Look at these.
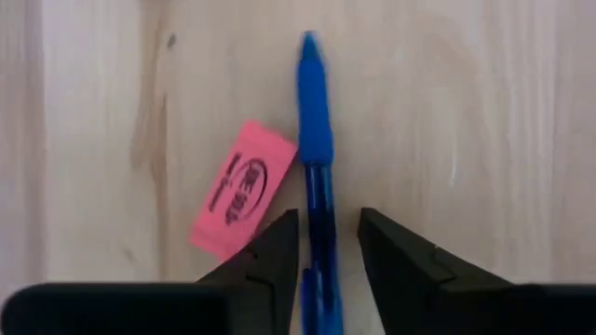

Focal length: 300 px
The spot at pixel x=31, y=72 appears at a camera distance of 10 cm.
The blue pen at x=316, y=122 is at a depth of 9 cm.
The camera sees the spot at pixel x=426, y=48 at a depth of 9 cm.
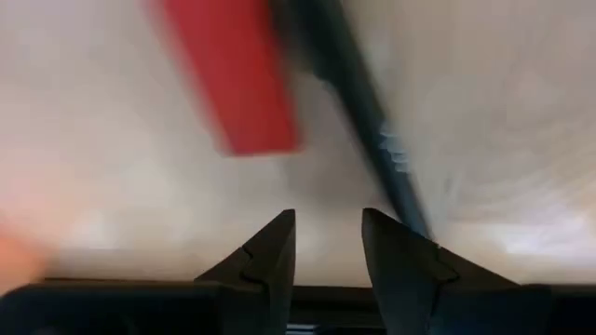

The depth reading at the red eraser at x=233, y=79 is 7 cm.
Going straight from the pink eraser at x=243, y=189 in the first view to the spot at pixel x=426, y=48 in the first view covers 7 cm.
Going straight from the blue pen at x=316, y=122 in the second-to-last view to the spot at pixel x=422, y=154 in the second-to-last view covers 3 cm.
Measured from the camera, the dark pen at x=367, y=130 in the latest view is 8 cm away.
